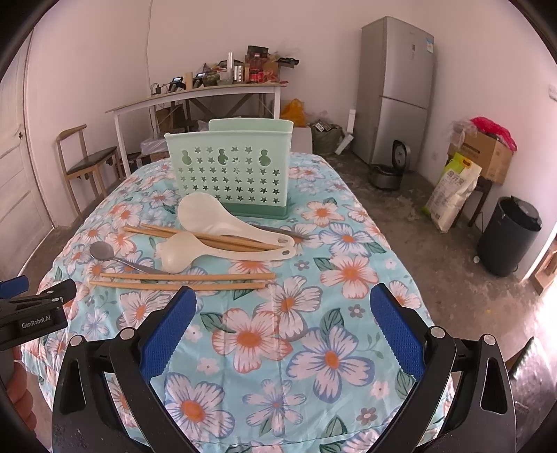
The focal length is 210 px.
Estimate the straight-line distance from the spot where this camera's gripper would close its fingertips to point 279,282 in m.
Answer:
0.104

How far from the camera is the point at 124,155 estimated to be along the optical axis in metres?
1.125

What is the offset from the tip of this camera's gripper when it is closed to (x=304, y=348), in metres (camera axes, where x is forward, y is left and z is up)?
(0.039, -0.016, -0.069)

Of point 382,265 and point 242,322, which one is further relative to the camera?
point 382,265

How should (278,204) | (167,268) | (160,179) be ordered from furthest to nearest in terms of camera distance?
1. (160,179)
2. (278,204)
3. (167,268)

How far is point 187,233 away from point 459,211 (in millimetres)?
1606

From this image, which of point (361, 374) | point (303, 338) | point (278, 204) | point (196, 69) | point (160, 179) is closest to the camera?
point (361, 374)

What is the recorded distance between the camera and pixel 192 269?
0.235 meters

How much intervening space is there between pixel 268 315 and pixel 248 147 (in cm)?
20.2

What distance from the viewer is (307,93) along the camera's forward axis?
1.960 meters

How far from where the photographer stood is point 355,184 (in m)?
1.631

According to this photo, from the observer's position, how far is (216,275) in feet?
0.742

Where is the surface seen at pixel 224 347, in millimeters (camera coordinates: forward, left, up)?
(164, 54, -105)

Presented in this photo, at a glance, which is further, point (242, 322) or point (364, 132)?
point (364, 132)

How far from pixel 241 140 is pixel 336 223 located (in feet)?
0.578

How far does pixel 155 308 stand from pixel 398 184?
1.770 metres

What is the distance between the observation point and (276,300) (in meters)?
0.211

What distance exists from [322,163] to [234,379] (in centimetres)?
49.7

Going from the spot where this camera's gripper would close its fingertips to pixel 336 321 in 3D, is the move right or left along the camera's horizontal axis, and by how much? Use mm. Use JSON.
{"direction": "right", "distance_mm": 50}

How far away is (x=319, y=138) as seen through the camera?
196.3 cm

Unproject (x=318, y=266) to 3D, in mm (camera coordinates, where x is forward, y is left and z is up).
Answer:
(251, -40, -44)

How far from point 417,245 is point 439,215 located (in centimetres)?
34.6

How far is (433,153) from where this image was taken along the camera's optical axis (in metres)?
1.705

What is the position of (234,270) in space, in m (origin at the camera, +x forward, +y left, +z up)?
(0.242, 0.059, -0.047)

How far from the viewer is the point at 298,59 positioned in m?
1.728

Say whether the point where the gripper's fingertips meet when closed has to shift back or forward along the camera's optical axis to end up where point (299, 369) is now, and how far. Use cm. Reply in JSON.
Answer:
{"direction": "forward", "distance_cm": 2.2}

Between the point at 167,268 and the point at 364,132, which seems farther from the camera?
the point at 364,132
